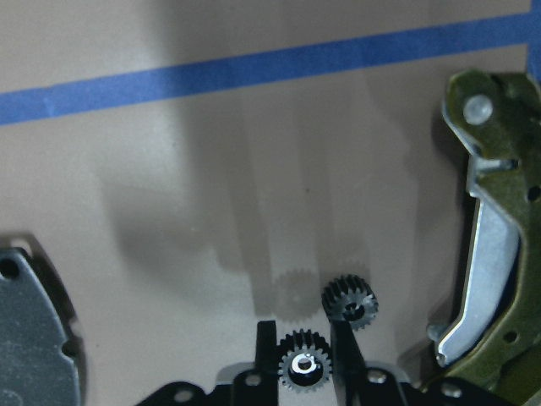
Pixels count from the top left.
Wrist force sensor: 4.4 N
Depth of pixel (519, 244) from the viewer? A rough figure will do. Use a full sentence. Pixel (519, 244) appears at a camera distance of 152 millimetres.
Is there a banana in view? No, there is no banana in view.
how far away is the spot at (498, 255) from the counter at (170, 170)
A rough figure will do. Use a full sentence. The vector from the counter at (170, 170) to the spot at (498, 255) has a length of 131 millimetres.
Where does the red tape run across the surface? The tape is actually blue, and it runs across the upper part of the view.
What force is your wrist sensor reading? My wrist force sensor is reading 4.4 N.
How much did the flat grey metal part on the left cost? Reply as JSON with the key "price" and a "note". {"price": null, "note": "The price can't be told from the photo."}
please estimate depth for the bearing gear at (304, 369)
A rough figure will do. Use a full sentence. The z-distance from the camera to the bearing gear at (304, 369) is 151 millimetres.
For this image, determine the depth of the spot at (498, 255). A rough figure will do. Use a full sentence. The picture puts the spot at (498, 255) at a depth of 154 millimetres.
